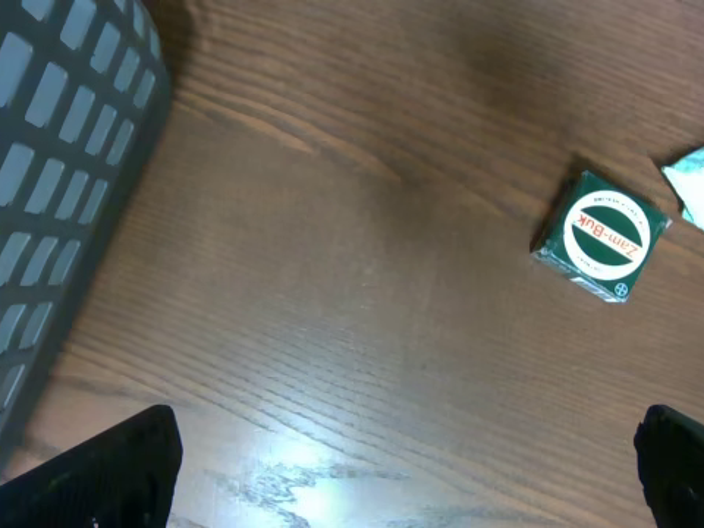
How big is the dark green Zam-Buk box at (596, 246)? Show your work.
True size ≈ 6.4 cm
Edge pixels: (576, 282), (628, 195)
Apparent size = √((628 − 576)² + (282 − 195)²) = 101 px
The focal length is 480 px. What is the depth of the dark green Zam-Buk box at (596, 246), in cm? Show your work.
Distance from the camera = focal length × true size ÷ apparent size = 480 × 6.4 ÷ 101 = 30.4 cm
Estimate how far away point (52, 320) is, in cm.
27.4
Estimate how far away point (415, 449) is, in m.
0.309
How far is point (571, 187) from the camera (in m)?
0.325
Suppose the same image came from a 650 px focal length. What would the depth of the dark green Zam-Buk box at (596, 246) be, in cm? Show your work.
Distance from the camera = focal length × true size ÷ apparent size = 650 × 6.4 ÷ 101 = 41.2 cm
